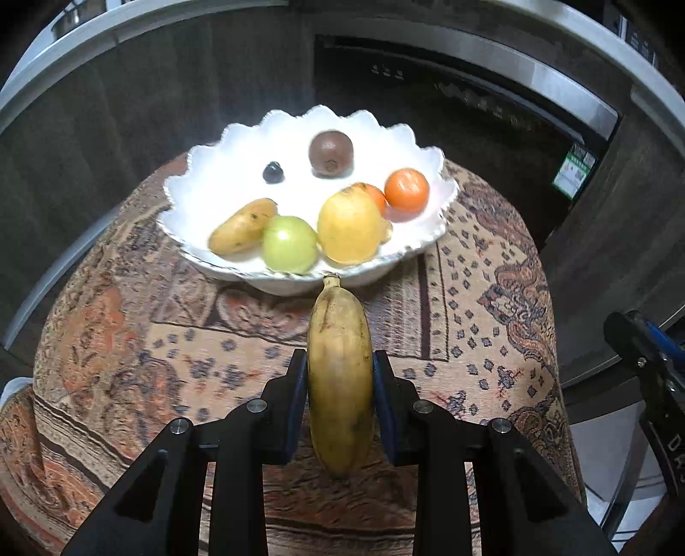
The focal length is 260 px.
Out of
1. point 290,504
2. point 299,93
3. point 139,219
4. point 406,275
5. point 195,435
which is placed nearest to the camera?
point 195,435

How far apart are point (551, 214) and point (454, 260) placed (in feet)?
0.876

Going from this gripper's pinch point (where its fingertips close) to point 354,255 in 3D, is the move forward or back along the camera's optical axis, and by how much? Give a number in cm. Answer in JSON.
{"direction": "forward", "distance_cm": 7.1}

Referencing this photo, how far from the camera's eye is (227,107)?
0.424 metres

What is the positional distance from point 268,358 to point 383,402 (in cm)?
12.7

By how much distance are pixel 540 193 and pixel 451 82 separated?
233 millimetres

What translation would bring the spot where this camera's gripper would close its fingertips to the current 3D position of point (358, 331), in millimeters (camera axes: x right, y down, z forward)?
(9, -17, -14)

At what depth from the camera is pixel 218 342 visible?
19.5cm

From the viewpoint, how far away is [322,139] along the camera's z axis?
27.0cm

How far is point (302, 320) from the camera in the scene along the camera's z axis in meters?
0.211

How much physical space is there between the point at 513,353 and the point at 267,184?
1.054 ft

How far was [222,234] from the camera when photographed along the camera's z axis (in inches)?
7.73

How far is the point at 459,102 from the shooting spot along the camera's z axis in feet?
1.040

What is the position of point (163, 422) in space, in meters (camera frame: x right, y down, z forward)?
(-0.136, 0.103, 0.152)

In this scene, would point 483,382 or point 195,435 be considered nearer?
point 195,435

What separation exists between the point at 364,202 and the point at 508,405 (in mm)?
200

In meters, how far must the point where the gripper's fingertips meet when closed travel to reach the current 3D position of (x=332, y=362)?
0.027

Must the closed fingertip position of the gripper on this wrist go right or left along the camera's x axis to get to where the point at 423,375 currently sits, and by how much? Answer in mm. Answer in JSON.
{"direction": "right", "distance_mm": 64}

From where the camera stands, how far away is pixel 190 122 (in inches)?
15.17

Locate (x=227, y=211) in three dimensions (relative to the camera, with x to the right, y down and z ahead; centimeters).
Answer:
(-12.2, -8.6, 26.0)

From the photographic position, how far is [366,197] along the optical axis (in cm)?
18.9

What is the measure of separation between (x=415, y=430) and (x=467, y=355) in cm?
14.9

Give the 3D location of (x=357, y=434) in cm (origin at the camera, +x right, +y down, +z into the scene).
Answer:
(0.8, 5.9, 9.5)

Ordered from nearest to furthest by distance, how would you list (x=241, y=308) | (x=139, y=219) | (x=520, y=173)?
(x=241, y=308) → (x=139, y=219) → (x=520, y=173)

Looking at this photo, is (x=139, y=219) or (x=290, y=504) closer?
(x=290, y=504)

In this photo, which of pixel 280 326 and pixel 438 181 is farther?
pixel 438 181

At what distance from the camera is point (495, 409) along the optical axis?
0.549ft
